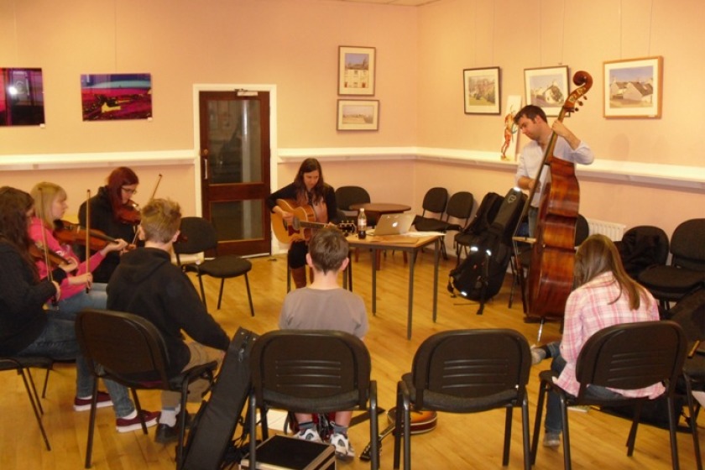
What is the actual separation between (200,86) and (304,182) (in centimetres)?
272

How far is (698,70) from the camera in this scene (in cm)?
587

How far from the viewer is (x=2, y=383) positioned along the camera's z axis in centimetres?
490

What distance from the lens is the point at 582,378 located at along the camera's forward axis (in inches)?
127

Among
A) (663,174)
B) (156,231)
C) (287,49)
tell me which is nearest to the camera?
(156,231)

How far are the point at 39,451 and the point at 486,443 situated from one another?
2.35 m

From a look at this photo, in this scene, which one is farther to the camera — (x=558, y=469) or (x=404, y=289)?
(x=404, y=289)

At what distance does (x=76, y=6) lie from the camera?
7.57 m

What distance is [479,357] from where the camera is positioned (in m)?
3.10

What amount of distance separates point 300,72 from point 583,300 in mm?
6144

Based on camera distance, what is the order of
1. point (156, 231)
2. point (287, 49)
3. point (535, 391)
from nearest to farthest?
point (156, 231)
point (535, 391)
point (287, 49)

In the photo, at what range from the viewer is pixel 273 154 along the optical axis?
8.87 meters

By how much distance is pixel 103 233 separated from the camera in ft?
17.2

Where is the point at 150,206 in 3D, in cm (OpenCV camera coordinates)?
(-101, -15, 379)

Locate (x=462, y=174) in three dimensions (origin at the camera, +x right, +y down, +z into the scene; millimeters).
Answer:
(1287, -710, 8805)

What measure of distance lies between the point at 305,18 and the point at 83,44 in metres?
2.53

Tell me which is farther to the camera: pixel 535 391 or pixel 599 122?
pixel 599 122

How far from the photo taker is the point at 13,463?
3777 millimetres

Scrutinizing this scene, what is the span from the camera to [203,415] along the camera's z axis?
3.48m

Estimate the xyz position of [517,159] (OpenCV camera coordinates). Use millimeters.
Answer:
(1718, -783, 7863)

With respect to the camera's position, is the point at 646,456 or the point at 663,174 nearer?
the point at 646,456

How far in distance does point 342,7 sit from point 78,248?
4.96m

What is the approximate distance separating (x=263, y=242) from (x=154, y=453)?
207 inches
